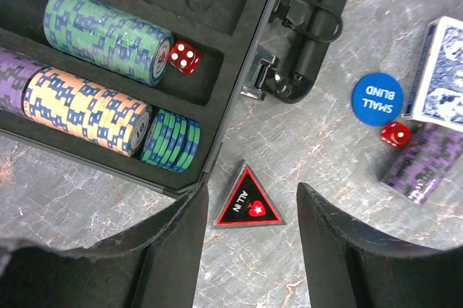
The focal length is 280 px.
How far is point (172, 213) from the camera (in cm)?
10.1
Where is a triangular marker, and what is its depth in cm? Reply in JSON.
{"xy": [249, 205], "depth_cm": 25.1}
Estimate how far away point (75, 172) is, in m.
0.24
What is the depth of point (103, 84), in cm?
18.8
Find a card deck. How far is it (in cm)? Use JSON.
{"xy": [458, 74], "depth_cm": 24.0}
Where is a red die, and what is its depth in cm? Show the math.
Pixel: (184, 56)
Edges: (172, 48), (196, 66)
Apparent span = √((196 − 172)² + (66 − 48)²) = 30 px
Actual span ≈ 2.0 cm
Distance from the camera = focal length × actual span ÷ apparent span = 280 × 2.0 ÷ 30 = 18.7 cm
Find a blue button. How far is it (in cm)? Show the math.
Pixel: (377, 100)
Edges: (377, 72), (377, 126)
Apparent span = 126 − 72 = 54 px
Actual span ≈ 4.8 cm
Distance from the camera = focal length × actual span ÷ apparent span = 280 × 4.8 ÷ 54 = 24.9 cm
